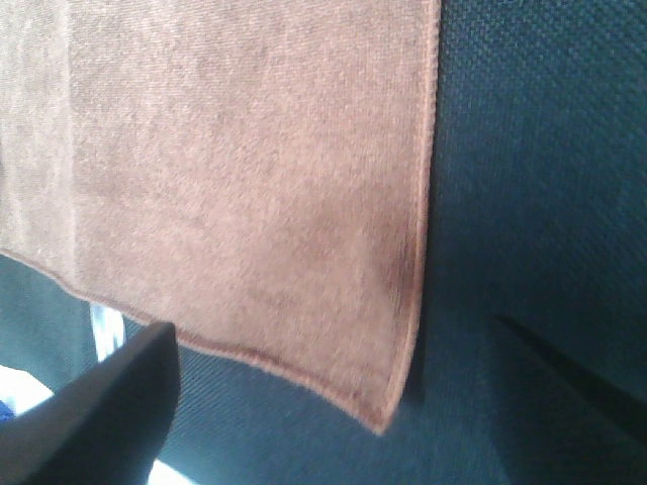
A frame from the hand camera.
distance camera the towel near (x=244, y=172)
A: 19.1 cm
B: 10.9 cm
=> A: 19.1 cm
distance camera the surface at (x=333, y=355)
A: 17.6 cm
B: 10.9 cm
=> A: 17.6 cm
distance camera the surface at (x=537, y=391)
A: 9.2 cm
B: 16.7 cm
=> A: 9.2 cm
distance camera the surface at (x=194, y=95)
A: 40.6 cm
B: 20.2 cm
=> B: 20.2 cm
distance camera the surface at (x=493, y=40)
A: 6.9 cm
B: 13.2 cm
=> B: 13.2 cm
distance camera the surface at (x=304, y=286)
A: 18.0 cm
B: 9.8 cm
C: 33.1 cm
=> A: 18.0 cm
